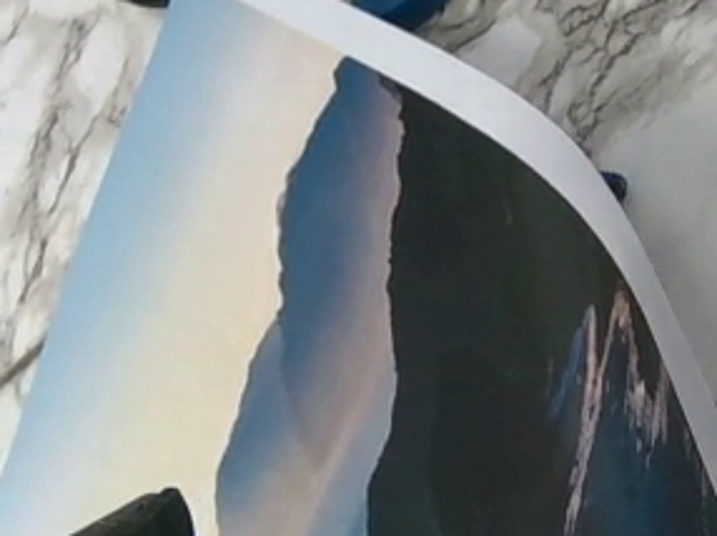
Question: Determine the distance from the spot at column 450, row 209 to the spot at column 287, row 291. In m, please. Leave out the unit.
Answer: 0.078

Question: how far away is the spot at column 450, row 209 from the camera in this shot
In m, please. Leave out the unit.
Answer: 0.347

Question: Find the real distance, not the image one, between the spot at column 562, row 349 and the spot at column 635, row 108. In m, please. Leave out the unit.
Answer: 0.085

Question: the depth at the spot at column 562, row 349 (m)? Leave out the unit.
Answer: 0.314

